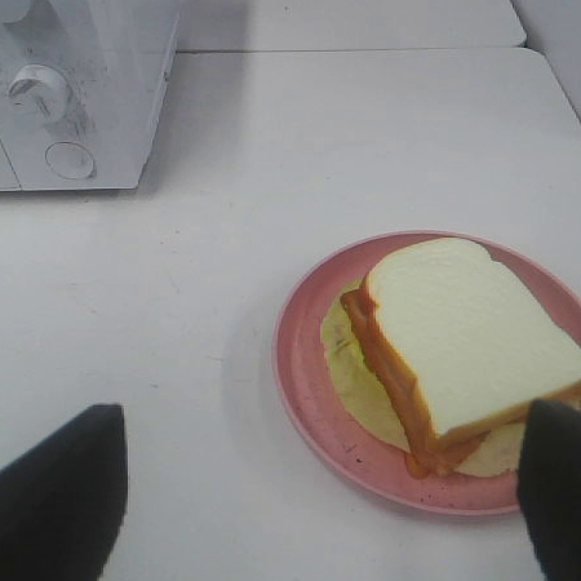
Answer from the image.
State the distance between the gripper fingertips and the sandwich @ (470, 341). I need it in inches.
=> 10.6 in
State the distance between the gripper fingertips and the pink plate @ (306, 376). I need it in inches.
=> 11.6 in
